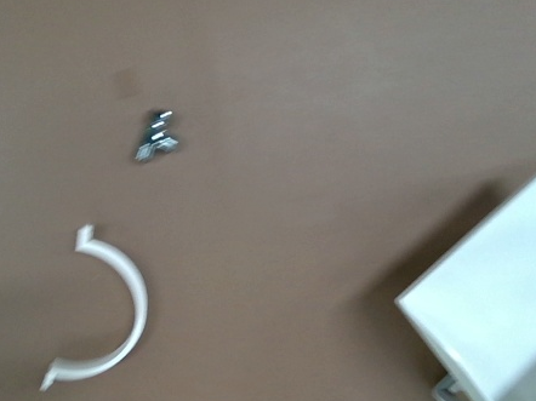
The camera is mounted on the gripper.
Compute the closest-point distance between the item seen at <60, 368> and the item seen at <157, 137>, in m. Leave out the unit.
0.092
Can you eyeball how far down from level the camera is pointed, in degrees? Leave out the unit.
76
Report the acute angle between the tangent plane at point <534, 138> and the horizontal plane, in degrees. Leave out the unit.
0
